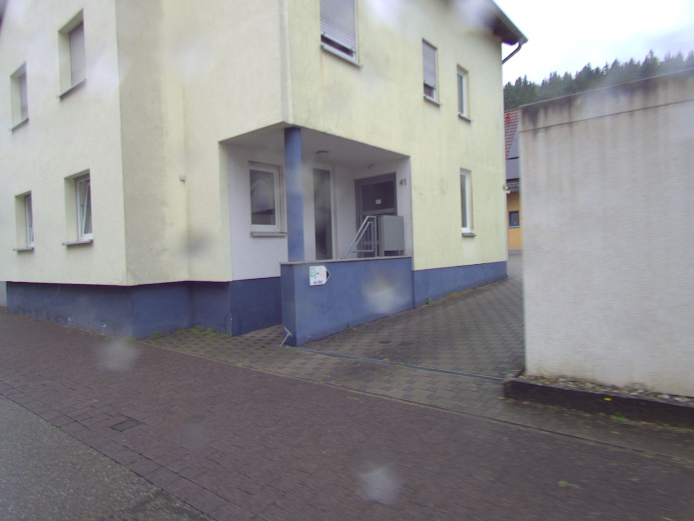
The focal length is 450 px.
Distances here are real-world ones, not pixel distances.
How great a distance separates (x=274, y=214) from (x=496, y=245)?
23.2 ft

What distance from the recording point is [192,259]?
776cm

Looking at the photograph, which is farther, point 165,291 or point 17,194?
point 17,194

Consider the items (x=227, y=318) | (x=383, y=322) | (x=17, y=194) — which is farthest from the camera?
(x=17, y=194)

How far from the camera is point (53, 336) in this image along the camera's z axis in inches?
322

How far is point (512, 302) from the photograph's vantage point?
965cm

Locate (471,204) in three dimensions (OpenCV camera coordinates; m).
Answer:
(3.13, -1.39, 11.82)

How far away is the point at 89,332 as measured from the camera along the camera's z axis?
8061 millimetres

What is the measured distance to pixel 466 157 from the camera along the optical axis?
11.5m

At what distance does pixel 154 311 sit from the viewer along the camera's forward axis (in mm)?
7491

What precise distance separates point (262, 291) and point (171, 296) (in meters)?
1.60

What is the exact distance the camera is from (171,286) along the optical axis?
775 centimetres

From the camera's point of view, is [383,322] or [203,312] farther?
[383,322]

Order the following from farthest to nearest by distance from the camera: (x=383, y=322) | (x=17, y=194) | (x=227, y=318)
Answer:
(x=17, y=194) > (x=383, y=322) > (x=227, y=318)

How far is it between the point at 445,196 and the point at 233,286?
17.7 ft

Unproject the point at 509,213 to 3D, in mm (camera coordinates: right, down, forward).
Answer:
(4788, -1361, 13932)

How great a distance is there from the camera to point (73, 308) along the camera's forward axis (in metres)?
8.59

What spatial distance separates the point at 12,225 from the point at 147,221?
5.59 metres

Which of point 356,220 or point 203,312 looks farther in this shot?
point 356,220

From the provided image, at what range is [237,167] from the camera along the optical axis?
7.51 m

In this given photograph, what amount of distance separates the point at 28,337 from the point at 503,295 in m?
9.98

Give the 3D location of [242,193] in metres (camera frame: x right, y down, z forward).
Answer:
(-1.78, -1.11, 7.62)

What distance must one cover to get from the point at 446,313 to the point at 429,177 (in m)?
2.91
